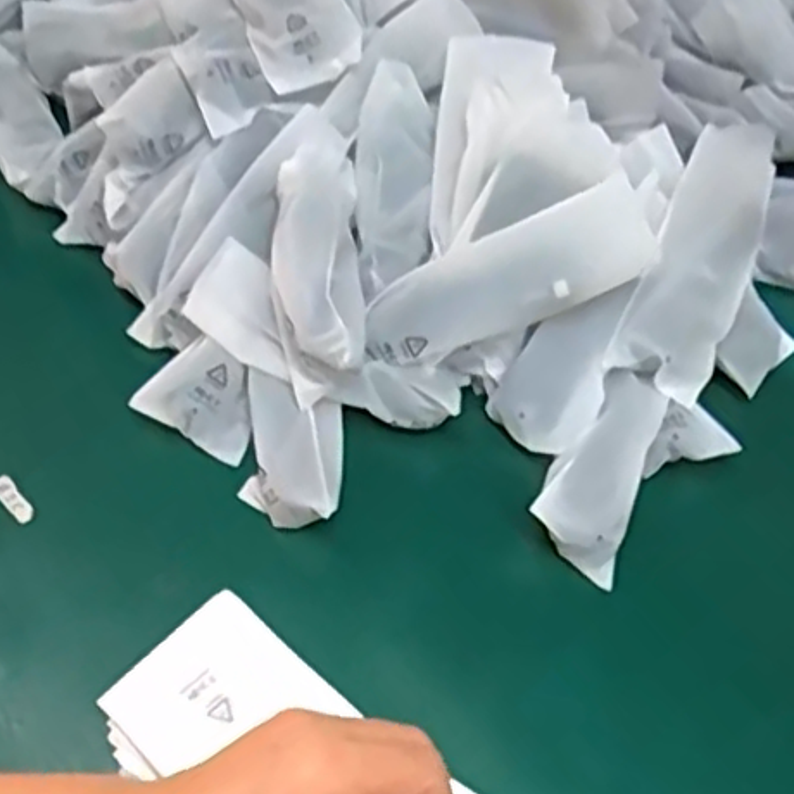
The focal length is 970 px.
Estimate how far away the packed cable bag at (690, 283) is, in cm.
50.1
